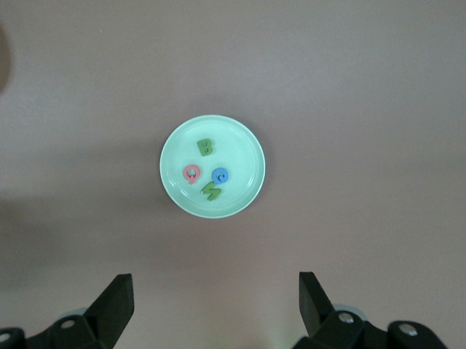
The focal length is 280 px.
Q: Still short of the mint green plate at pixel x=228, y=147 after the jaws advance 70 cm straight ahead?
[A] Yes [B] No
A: [B]
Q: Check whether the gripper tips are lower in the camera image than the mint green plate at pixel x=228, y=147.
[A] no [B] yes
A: [B]
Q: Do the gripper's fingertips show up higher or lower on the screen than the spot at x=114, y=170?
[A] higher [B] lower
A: [B]
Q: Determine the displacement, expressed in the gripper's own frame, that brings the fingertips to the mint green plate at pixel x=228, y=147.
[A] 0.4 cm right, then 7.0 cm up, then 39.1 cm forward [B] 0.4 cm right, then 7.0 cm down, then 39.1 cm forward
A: [A]
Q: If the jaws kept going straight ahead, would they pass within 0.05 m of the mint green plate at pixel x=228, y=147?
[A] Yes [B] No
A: [B]
